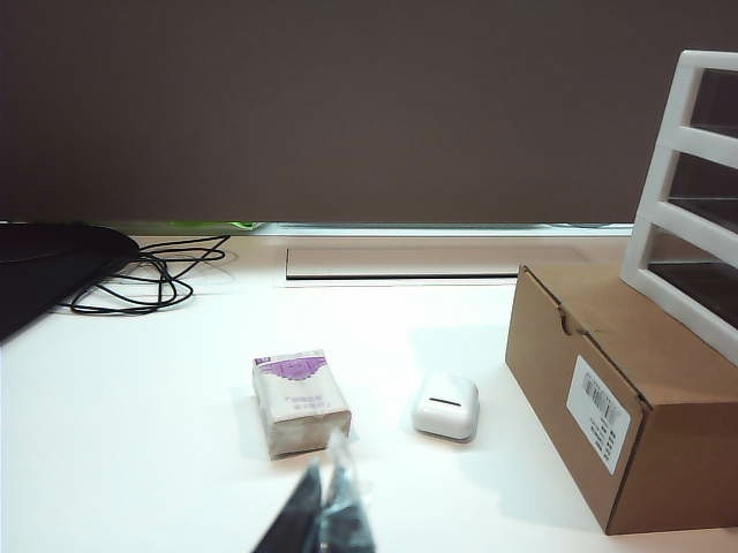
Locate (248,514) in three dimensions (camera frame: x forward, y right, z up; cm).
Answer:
(28.5, -7.1, -12.8)

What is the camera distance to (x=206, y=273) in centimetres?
55.6

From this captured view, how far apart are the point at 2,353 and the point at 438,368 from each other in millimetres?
340

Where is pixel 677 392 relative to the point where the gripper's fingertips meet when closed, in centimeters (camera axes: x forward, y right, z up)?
(16.4, 15.6, -1.9)

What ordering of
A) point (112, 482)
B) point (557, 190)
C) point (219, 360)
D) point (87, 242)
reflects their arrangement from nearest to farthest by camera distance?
point (112, 482), point (219, 360), point (87, 242), point (557, 190)

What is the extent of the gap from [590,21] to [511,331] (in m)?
0.404

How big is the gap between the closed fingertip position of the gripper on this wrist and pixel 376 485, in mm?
229

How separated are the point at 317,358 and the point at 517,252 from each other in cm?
37.1

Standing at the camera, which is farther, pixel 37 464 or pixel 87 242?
pixel 87 242

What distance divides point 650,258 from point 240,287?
1.209 ft

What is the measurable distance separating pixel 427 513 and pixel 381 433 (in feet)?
0.221

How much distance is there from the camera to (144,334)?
44.1cm

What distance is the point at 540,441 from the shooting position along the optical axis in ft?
1.147

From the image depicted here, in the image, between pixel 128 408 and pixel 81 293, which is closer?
pixel 128 408

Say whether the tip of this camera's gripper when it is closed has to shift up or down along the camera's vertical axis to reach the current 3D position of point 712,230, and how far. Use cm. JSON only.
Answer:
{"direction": "up", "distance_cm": 6.5}

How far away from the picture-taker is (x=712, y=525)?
0.292m

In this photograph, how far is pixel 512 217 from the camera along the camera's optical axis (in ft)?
2.302

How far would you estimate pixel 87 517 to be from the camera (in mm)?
278

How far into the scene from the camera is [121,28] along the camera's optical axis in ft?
1.856

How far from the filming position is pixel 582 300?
345 mm

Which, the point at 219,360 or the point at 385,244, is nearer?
the point at 219,360

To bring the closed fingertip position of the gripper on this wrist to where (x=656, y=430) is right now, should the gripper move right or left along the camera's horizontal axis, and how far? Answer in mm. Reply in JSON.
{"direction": "right", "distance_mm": 144}

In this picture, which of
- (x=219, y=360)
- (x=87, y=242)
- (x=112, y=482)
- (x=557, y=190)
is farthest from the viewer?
(x=557, y=190)

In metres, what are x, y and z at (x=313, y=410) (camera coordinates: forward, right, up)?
(0.325, -0.041, -0.083)

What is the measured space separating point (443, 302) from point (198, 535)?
0.316 meters

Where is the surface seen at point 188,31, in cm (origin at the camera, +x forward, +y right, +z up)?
(57.1, -20.7, 26.8)

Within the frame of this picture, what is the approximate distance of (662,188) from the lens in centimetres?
34.3
